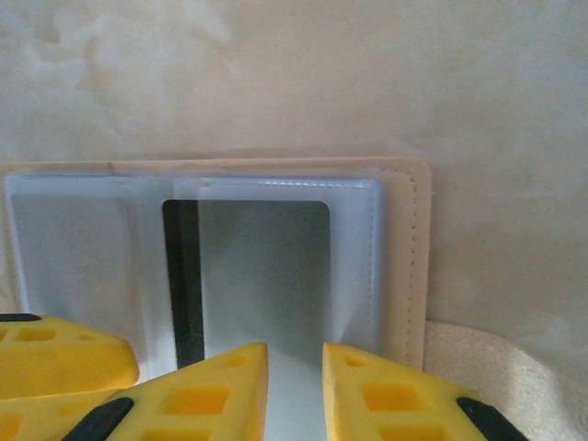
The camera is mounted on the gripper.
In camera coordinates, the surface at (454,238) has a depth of 0.088 m.
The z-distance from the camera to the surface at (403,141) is 0.088 m.
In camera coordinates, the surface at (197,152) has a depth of 0.112 m.
